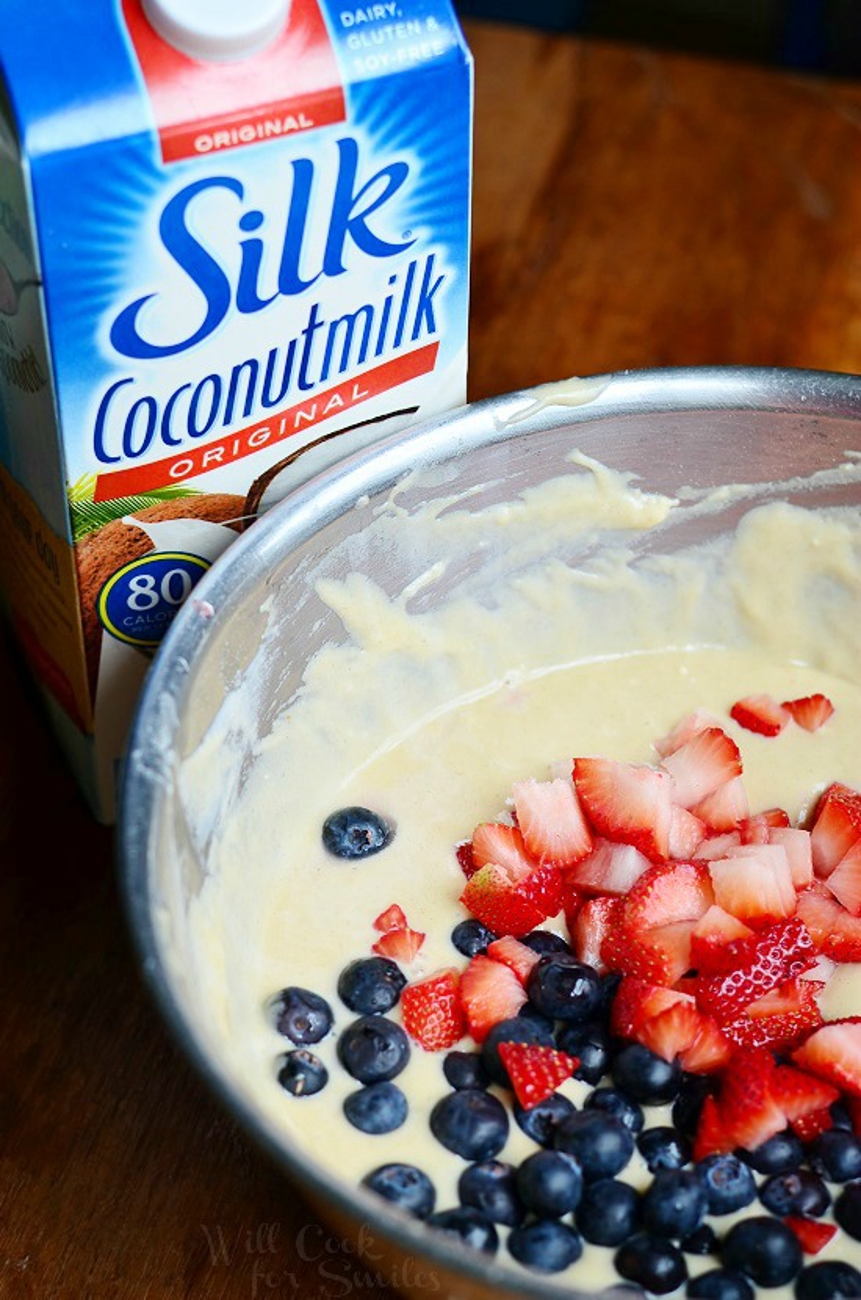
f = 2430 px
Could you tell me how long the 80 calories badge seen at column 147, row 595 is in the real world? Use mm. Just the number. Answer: 24
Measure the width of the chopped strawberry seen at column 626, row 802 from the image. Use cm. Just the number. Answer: 1.8
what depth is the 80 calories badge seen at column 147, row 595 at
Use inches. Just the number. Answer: 20.0
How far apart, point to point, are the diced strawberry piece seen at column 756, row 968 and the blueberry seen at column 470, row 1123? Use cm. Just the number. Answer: 6.7
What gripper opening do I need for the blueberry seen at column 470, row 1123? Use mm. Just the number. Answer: 15
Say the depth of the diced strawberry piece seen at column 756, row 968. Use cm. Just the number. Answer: 48.6
